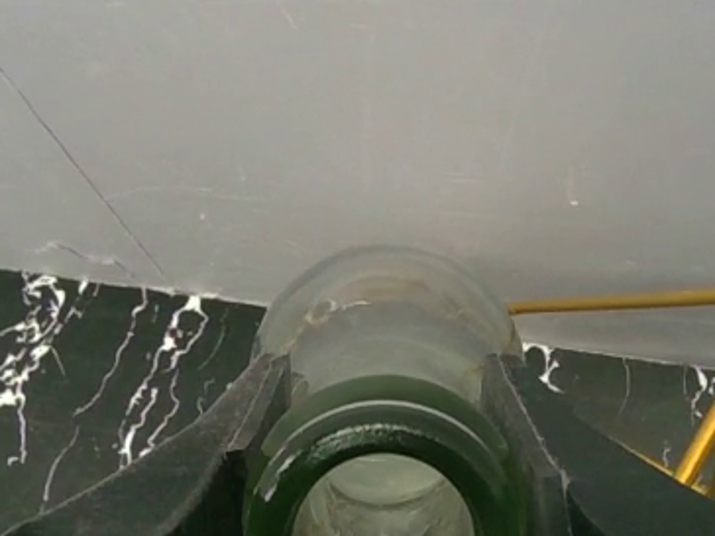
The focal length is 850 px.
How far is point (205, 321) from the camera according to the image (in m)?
0.525

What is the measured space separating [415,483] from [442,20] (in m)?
0.203

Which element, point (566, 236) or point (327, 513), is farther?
point (566, 236)

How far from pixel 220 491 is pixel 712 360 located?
385mm

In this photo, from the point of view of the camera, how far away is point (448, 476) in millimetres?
109

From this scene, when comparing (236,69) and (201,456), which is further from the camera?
(236,69)

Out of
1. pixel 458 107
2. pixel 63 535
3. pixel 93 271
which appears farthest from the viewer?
pixel 93 271

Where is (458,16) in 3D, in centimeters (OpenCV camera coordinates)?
(3.4, -8.5, 28.4)

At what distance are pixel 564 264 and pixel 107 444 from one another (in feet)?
0.926

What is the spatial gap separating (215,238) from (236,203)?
0.151ft

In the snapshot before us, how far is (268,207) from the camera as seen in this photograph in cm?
42.4

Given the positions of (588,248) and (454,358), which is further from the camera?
(588,248)

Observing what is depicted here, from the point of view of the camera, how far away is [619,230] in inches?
14.14

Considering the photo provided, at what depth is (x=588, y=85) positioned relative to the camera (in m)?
0.294

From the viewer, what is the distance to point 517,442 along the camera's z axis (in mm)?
102

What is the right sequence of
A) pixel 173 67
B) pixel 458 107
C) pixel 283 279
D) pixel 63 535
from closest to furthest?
pixel 63 535 < pixel 458 107 < pixel 173 67 < pixel 283 279

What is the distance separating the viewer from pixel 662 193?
0.332 metres

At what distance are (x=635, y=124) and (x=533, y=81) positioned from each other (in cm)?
4.1

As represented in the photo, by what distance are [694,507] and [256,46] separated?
28.0cm

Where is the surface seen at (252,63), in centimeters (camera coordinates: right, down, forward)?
(-4.1, -8.0, 33.6)

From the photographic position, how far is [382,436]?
109mm

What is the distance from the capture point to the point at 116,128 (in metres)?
0.404

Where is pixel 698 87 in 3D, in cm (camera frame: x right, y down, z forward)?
(11.5, -6.1, 28.0)
